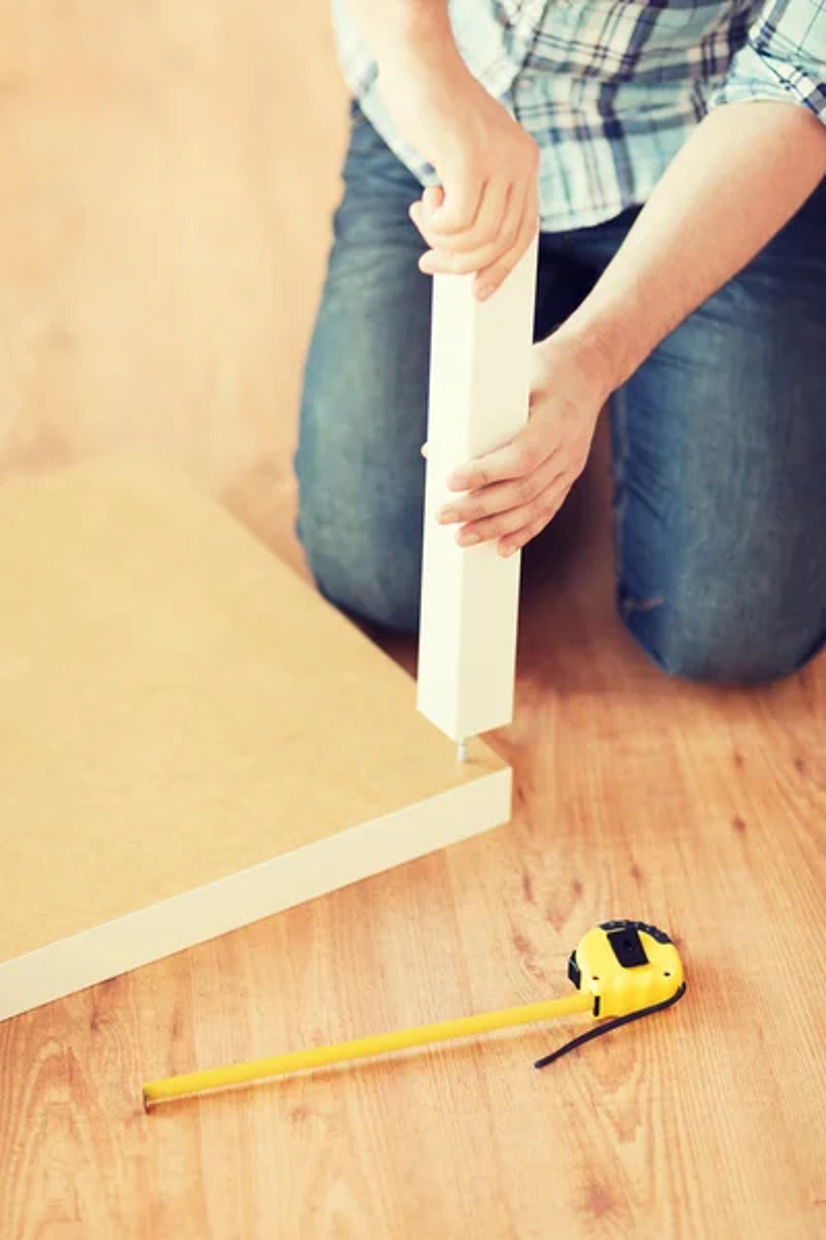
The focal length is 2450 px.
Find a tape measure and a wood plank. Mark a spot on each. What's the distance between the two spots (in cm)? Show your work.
Tape measure: at (597, 980), depth ≈ 164.5 cm
Wood plank: at (451, 443), depth ≈ 161.8 cm
Gap in the image plane ≈ 37.2 cm
Depth gap = 164.5 - 161.8 = 2.7 cm
Distance = √(gap in the image plane² + depth gap²) = √(37.2² + 2.7²) = 37.3 cm
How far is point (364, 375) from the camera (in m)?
1.99
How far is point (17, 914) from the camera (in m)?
1.67
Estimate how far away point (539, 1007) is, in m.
1.64
